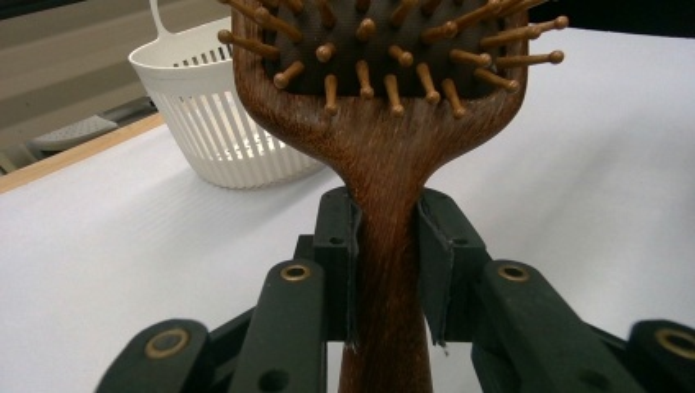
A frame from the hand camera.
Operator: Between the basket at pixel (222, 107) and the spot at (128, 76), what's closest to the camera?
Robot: Going with the basket at pixel (222, 107).
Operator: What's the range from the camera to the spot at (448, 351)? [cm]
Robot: I'd estimate 16.4 cm.
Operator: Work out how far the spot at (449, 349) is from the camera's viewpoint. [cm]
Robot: Around 16.4 cm.
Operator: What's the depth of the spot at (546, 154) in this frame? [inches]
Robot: Somewhere near 10.4 in.
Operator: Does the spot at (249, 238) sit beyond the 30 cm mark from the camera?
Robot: Nope
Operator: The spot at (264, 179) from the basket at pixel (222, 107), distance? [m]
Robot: It comes to 0.064 m.
